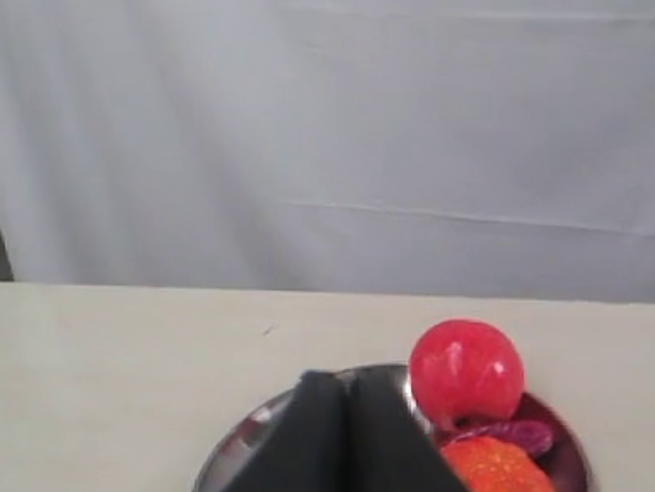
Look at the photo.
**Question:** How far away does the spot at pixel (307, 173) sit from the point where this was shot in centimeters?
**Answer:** About 124 cm.

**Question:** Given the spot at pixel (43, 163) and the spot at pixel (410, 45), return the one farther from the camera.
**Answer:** The spot at pixel (43, 163).

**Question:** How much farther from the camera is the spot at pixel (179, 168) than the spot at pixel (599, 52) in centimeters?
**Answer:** About 26 cm.

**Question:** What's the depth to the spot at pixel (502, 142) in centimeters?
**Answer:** About 114 cm.

